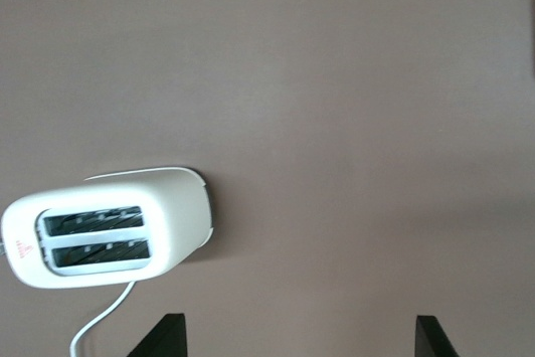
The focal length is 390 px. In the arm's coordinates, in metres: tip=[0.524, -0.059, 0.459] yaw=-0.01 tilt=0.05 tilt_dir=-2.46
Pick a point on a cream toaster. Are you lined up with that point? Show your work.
Cream toaster: at (105, 231)
Going straight down, the gripper lands at: (331, 194)
Gap right in the image ≈ -0.288 m
Gap up in the image ≈ -0.026 m
Image right, in the arm's axes = (cos(yaw), sin(yaw)) = (cos(-0.01), sin(-0.01)) = (1.000, -0.010)
Image up, in the arm's axes = (-sin(yaw), cos(yaw)) = (0.010, 1.000)
Move = gap right × image right + gap up × image up = -0.288 × (1.000, -0.010) + (-0.026) × (0.010, 1.000) = (-0.288, -0.023) m
Goal = tip + move = (0.524, -0.059) + (-0.288, -0.023) = (0.236, -0.082) m
Length of the move = √((-0.288)² + (-0.023)²) = 0.289 m
Lined up (within 0.02 m)? 0.289 ≥ 0.02, so no
